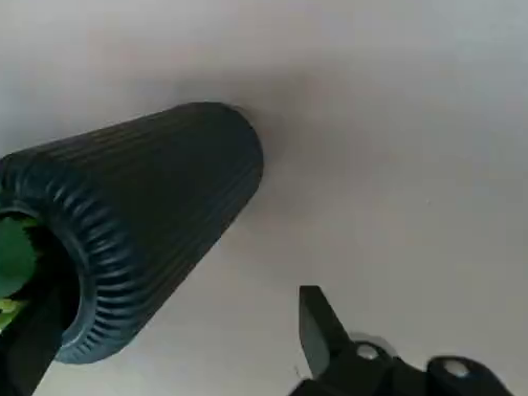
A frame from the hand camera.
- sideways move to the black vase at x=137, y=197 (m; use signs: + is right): -0.018
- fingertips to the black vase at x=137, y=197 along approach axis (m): 0.009
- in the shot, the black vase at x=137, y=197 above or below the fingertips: above
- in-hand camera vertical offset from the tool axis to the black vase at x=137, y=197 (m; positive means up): 0.034
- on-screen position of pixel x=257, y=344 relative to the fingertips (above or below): below
